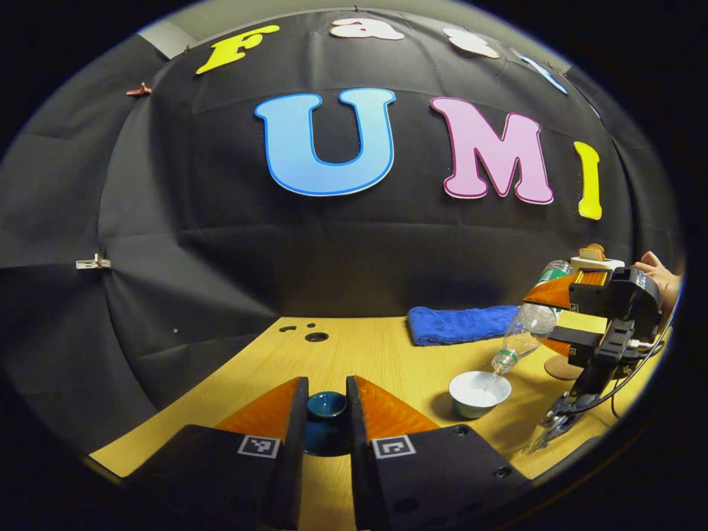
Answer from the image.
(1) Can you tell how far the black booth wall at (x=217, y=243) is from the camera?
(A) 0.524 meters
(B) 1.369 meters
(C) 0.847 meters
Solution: A
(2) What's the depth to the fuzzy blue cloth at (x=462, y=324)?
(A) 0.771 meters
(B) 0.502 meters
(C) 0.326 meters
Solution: B
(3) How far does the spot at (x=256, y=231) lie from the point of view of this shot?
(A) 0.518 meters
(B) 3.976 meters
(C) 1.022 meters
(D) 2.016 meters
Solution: A
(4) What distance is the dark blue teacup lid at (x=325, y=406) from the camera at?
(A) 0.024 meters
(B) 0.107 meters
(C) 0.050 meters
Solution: B
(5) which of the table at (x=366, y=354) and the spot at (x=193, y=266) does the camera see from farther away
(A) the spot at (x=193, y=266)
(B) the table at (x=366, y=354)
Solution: A
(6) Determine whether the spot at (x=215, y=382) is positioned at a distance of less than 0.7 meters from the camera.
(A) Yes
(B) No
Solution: A
